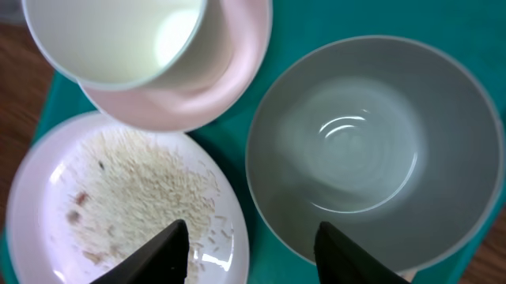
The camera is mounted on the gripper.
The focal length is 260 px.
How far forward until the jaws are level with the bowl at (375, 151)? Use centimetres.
Approx. 7.6 cm.

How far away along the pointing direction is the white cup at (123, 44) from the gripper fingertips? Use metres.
I'd say 0.090 m.

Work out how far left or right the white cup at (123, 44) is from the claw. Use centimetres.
Maybe 7.6 cm left.

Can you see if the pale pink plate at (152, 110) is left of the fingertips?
Yes.

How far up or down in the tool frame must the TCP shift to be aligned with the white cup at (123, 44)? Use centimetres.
The up/down offset of the white cup at (123, 44) from the tool axis, in the gripper frame, is 6.0 cm up.

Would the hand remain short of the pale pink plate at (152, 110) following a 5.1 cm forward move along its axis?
Yes.

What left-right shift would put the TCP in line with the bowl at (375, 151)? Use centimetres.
8.0 cm right to line up with the bowl at (375, 151).

